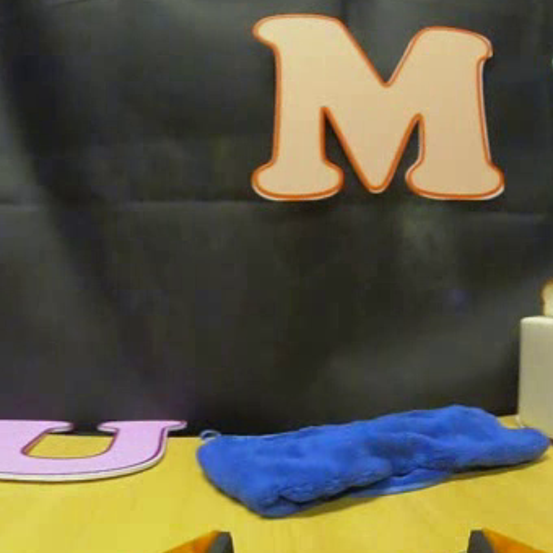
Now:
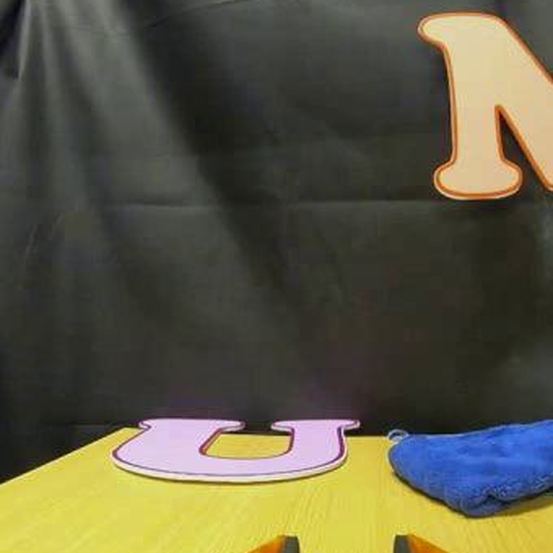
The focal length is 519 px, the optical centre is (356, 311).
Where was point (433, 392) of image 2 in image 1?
[255, 393]
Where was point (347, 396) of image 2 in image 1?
[175, 397]
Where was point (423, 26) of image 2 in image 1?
[259, 27]
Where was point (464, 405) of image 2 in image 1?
[285, 406]
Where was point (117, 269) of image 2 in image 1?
out of view
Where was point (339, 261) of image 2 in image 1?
[158, 262]
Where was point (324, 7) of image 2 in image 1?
[169, 6]
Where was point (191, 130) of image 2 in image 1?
[25, 129]
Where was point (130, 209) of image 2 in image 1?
out of view
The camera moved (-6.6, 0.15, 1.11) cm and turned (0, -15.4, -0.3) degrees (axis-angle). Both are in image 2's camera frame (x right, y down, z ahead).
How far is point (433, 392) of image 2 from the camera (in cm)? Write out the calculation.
Same point in image 1: (255, 393)
Lens distortion: too large to triangulate
Estimated depth ≈ 80.4 cm
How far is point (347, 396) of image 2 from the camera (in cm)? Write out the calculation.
Same point in image 1: (175, 397)
Lens distortion: too large to triangulate
Estimated depth ≈ 81.0 cm
